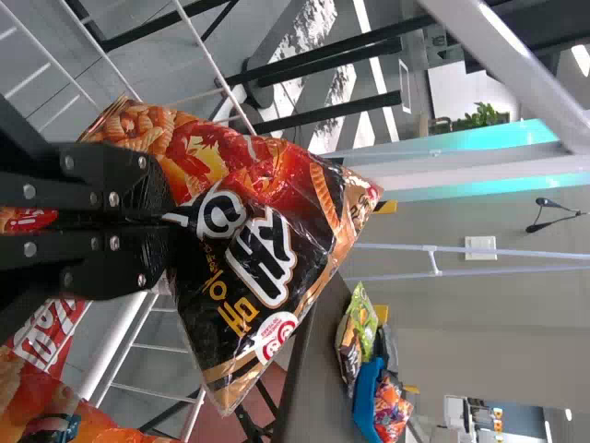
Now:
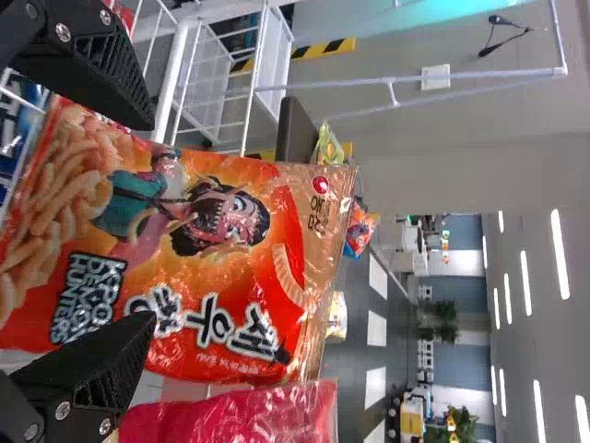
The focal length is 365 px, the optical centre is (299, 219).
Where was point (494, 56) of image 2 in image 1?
[544, 234]
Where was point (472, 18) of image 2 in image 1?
[514, 195]
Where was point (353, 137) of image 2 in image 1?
[390, 300]
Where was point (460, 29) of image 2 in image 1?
[504, 204]
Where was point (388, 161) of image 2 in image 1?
[428, 333]
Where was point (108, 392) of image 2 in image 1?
on the gripper
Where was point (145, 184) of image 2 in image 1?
out of view
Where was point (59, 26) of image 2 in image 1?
moved
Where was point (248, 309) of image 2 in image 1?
out of view
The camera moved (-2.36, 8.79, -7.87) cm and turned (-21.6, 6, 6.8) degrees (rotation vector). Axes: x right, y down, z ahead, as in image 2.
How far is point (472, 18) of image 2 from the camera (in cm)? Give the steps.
Match in image 1: (514, 195)
Lens distortion: small
Corrected for the turn = (514, 195) rotated by (21.6, -6, -6.8) degrees = (473, 26)
Parallax in y = 26 - 18 = 8 px, too small to triangulate
Depth ≈ 156.1 cm
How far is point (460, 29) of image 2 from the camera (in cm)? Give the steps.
Match in image 1: (504, 204)
Lens distortion: small
Corrected for the turn = (504, 204) rotated by (21.6, -6, -6.8) degrees = (462, 38)
Parallax in y = 38 - 29 = 9 px, too small to triangulate
Depth ≈ 157.2 cm
